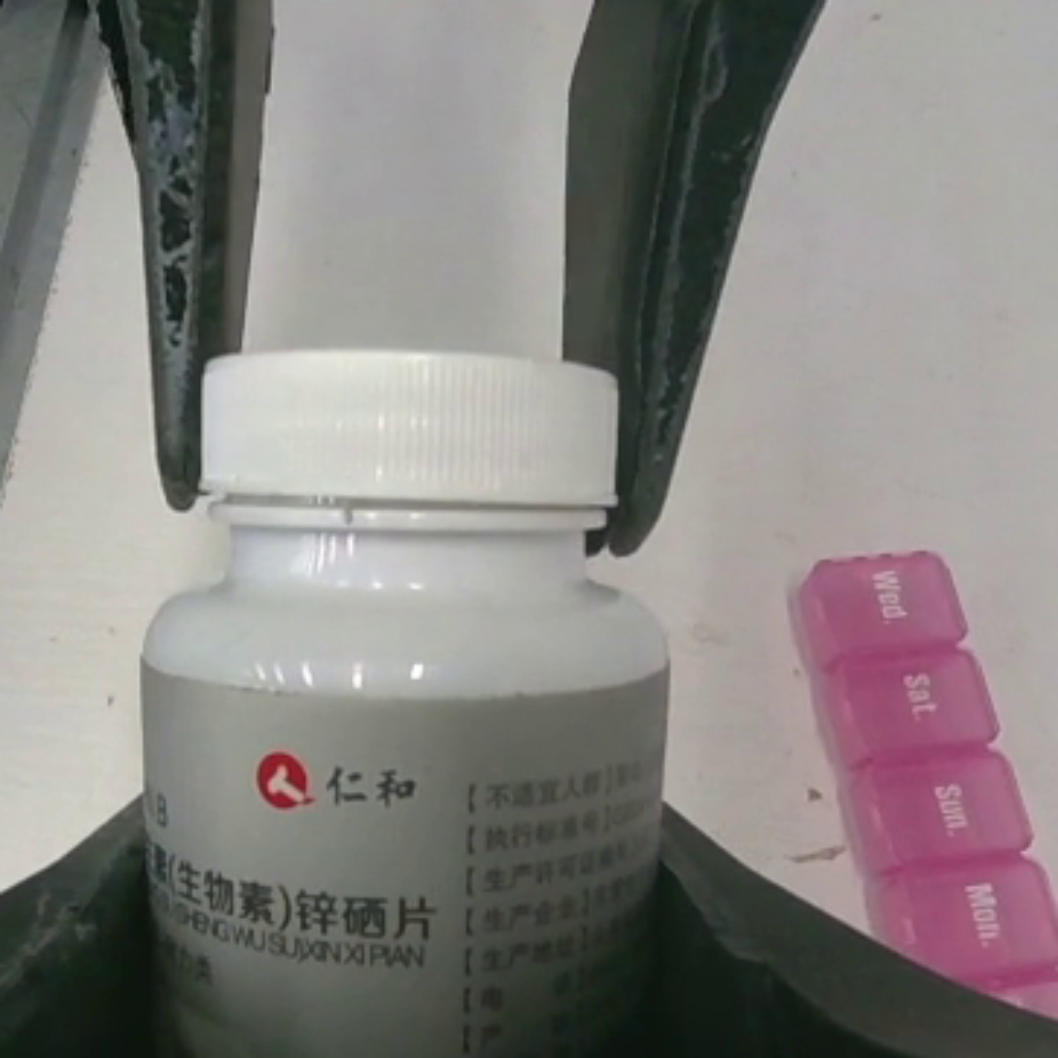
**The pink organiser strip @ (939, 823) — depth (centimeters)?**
28.4 centimeters

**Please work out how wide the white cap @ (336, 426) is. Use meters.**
0.011 meters

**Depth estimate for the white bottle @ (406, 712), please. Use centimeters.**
8.8 centimeters

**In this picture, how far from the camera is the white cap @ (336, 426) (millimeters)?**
90 millimeters

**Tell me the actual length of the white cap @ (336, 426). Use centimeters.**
3.6 centimeters

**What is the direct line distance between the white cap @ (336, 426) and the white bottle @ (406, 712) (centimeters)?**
2.3 centimeters

